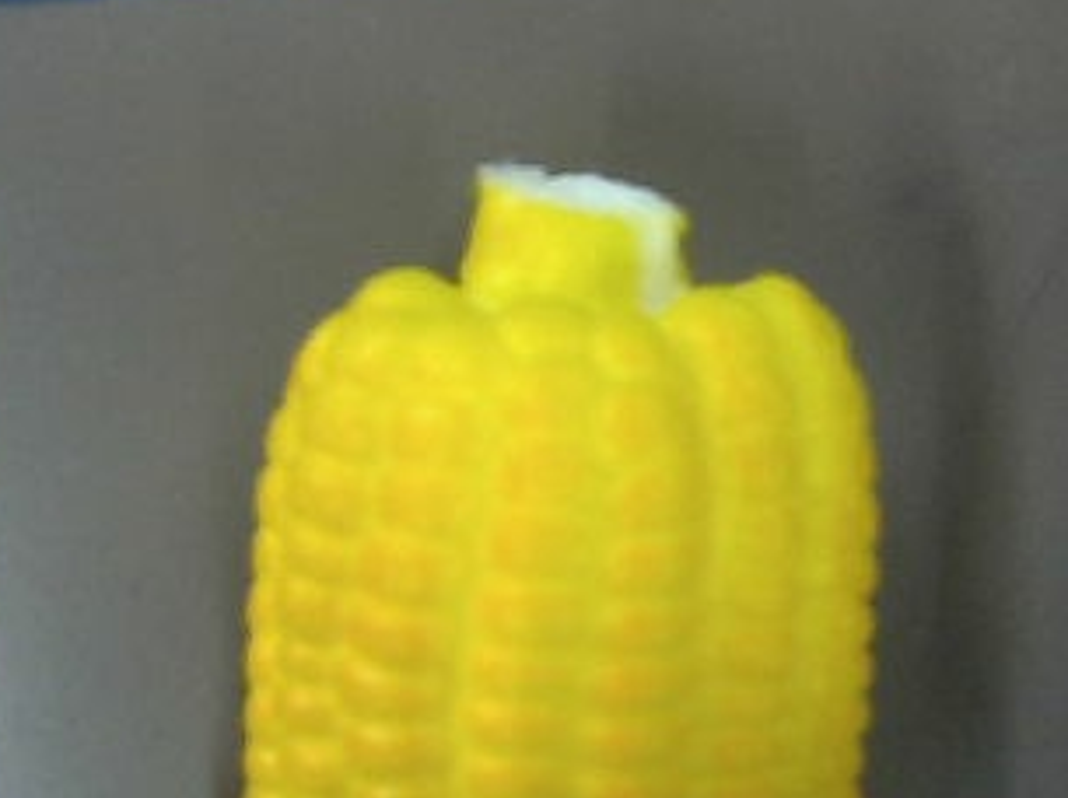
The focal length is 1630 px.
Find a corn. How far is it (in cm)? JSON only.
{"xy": [555, 764], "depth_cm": 11.4}
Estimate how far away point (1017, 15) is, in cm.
15.2
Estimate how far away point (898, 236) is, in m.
0.154
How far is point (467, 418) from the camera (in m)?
0.114
